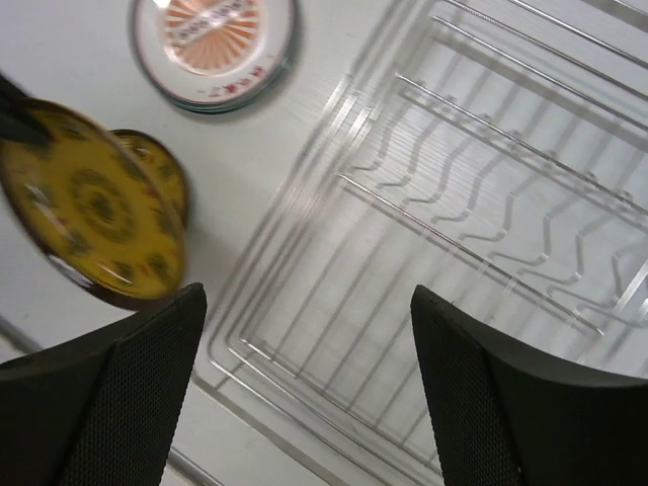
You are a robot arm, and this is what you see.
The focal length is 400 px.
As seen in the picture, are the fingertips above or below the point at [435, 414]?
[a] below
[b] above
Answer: [b]
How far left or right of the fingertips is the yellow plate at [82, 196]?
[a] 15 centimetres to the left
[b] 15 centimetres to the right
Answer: [a]
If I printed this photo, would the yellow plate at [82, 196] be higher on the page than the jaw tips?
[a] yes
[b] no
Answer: [a]
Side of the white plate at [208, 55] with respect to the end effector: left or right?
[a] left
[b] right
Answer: [a]
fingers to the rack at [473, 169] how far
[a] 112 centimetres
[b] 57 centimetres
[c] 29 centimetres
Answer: [c]
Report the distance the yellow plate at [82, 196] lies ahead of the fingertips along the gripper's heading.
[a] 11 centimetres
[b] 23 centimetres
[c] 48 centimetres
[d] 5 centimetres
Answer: [a]
